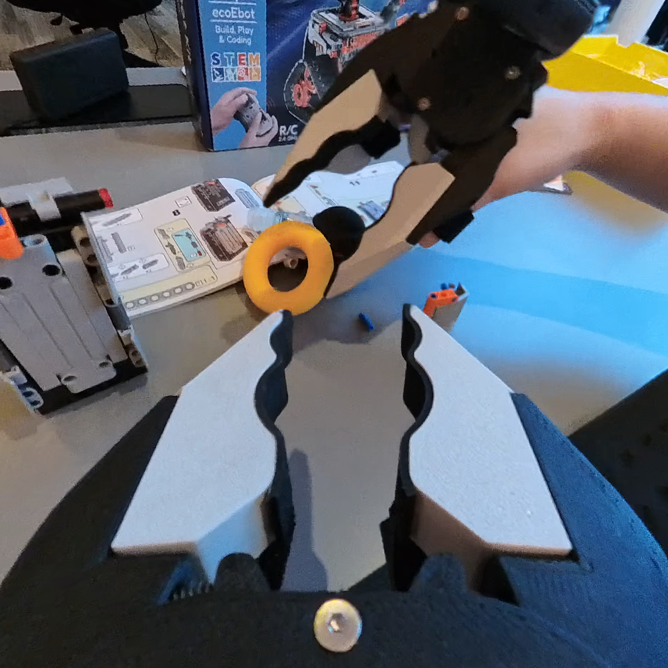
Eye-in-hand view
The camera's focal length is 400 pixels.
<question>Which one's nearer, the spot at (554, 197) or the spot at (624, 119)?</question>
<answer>the spot at (624, 119)</answer>
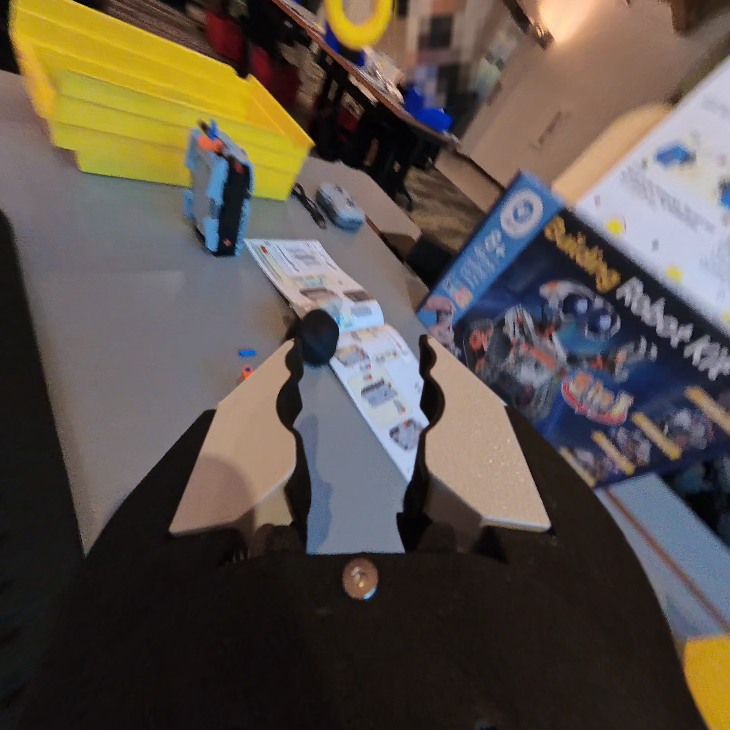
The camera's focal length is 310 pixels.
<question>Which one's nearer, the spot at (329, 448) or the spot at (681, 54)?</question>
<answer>the spot at (329, 448)</answer>
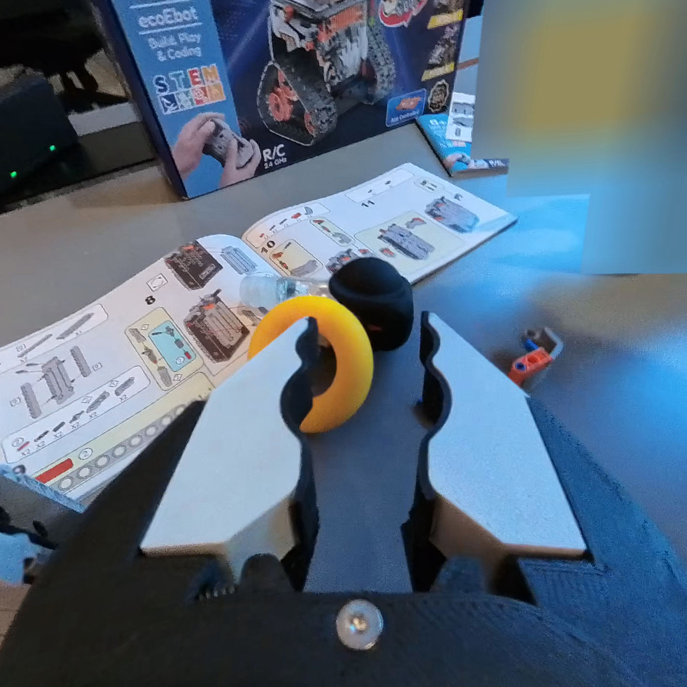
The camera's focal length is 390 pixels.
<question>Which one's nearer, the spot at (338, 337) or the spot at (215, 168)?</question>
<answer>the spot at (338, 337)</answer>
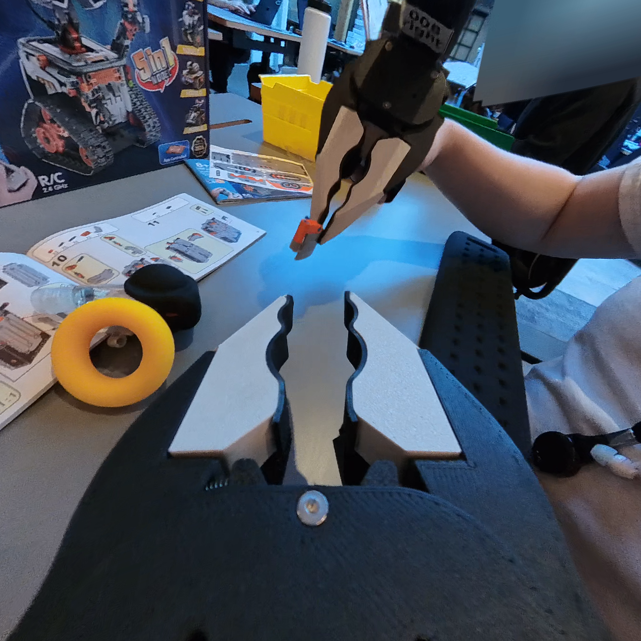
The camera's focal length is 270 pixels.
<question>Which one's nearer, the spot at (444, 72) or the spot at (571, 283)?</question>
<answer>the spot at (444, 72)</answer>
